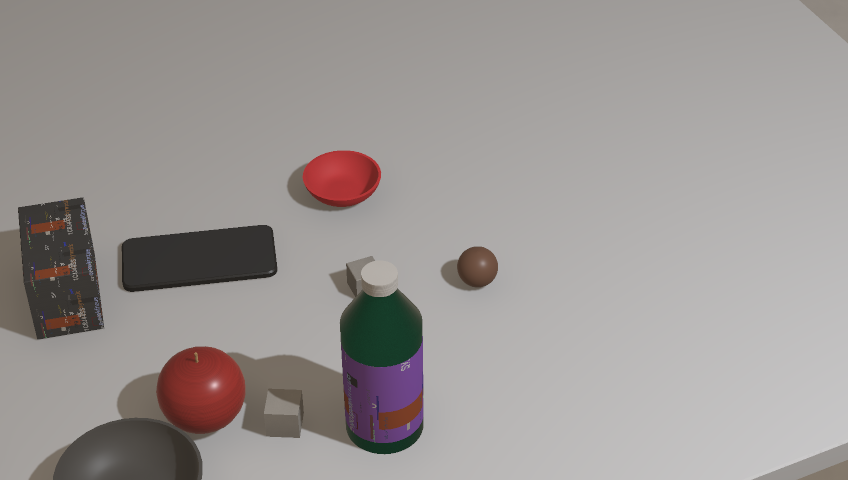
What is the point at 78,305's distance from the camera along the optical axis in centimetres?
150.5

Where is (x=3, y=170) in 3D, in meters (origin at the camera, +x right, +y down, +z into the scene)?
(-0.445, -0.074, 1.709)

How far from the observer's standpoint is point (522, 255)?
1605 mm

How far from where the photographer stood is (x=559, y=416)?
56.96 inches

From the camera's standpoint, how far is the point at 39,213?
1542 millimetres

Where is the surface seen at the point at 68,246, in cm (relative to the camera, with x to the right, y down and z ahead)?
(-33.2, 0.6, 150.7)

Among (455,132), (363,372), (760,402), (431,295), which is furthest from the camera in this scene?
(455,132)

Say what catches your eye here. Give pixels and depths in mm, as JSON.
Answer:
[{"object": "phone", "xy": [198, 258], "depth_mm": 1593}, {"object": "bottle", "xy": [382, 364], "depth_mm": 1339}]

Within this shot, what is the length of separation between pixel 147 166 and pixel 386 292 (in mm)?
493

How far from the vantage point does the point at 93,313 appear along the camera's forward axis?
151.6cm

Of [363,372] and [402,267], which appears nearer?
[363,372]

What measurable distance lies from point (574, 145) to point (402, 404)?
1.528ft

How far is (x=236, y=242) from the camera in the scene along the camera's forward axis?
161.0 cm

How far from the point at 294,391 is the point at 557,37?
0.64 m

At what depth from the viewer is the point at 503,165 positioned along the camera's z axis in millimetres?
1710

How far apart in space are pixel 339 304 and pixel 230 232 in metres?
0.15

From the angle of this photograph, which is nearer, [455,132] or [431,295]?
[431,295]

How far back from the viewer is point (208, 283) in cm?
157.5
